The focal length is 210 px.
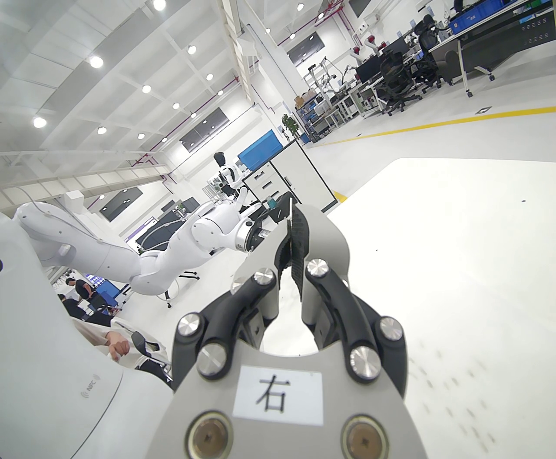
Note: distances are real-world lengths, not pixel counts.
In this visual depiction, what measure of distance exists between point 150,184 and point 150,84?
292.8cm

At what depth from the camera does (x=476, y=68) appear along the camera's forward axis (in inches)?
93.36

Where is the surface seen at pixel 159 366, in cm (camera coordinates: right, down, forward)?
(-82.6, 96.1, 125.6)

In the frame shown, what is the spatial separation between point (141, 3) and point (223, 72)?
3.27m

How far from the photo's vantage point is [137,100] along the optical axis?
4.18 metres

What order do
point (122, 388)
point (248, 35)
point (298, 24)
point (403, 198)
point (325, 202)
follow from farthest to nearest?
point (298, 24), point (248, 35), point (325, 202), point (403, 198), point (122, 388)

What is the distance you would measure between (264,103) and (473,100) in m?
5.19

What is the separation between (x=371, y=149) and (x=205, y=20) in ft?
12.74

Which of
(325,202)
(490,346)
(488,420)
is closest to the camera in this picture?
(488,420)

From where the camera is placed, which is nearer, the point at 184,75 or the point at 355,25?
the point at 184,75

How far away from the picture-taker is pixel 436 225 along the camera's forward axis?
0.36 metres

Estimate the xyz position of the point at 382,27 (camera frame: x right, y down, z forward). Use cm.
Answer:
(243.8, -487.4, 503.4)

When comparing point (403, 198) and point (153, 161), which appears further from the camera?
point (153, 161)

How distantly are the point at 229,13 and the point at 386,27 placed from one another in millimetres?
3983

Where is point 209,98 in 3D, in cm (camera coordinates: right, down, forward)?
(-230.1, -358.5, 604.0)

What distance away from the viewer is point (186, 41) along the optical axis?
3.73 metres

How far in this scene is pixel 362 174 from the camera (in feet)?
9.16

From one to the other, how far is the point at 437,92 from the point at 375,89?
138.5 cm

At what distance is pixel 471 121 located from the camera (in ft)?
6.63

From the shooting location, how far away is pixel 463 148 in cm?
178.8

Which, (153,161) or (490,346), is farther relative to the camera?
(153,161)

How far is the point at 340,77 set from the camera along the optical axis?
19.217 feet

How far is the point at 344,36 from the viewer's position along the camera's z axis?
5.94 meters
